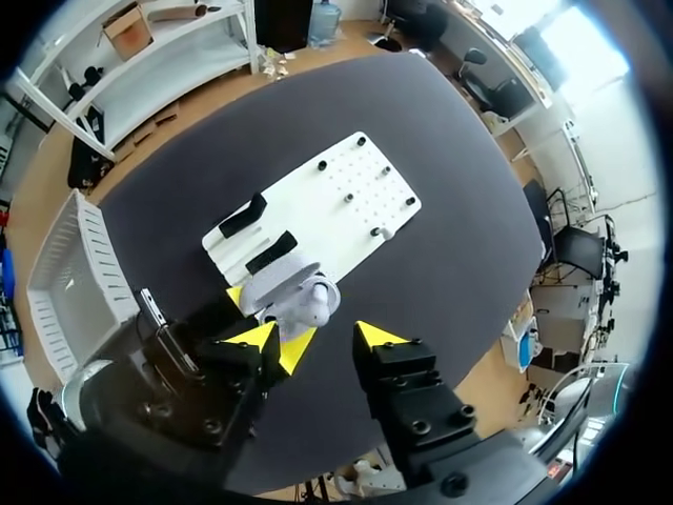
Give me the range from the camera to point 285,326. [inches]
4.7 inches
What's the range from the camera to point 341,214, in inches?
12.0 inches
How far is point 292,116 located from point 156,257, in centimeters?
30.6 centimeters
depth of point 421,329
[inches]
12.3 inches
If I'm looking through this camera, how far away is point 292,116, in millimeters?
316 millimeters
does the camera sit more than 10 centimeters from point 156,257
yes
